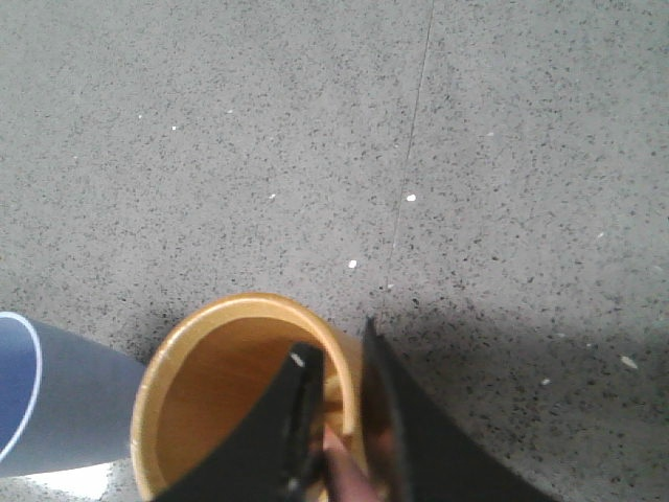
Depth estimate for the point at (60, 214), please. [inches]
17.6

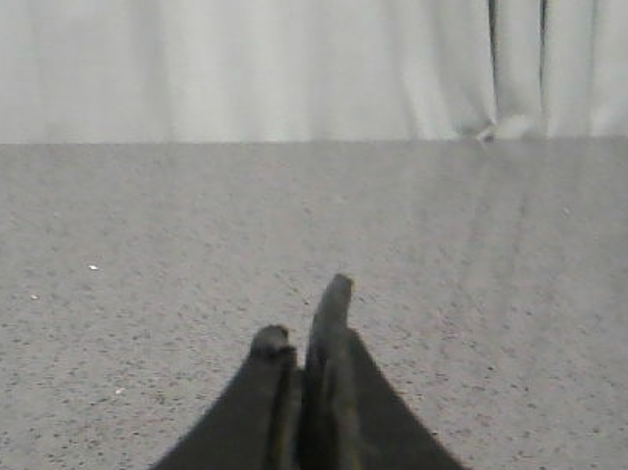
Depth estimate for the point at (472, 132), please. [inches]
32.0

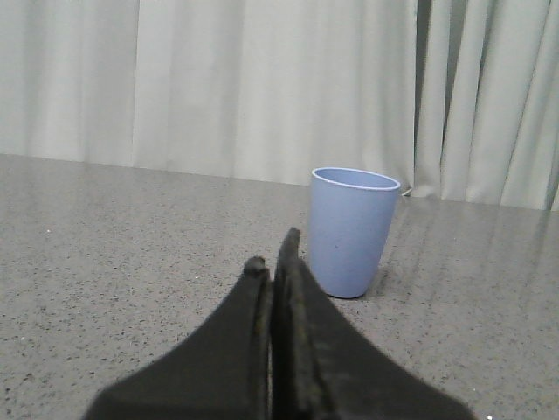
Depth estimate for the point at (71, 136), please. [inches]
30.2

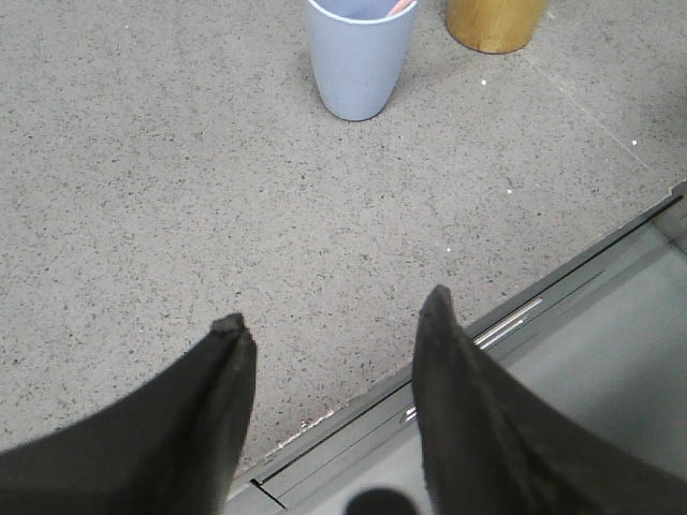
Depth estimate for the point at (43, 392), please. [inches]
12.4

